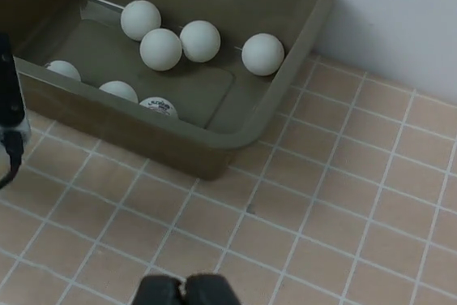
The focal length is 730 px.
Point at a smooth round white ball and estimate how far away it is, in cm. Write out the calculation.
Location: (162, 45)
Edges: (146, 35), (175, 64)
Size in the image = √((175 - 146)² + (64 - 35)²) = 41 px
Physical size ≈ 3.9 cm
Depth = focal length × physical size / size in the image = 730 × 3.9 / 41 = 69.4 cm
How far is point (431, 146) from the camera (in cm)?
66.3
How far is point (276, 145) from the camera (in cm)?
65.9
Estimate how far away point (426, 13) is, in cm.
65.0
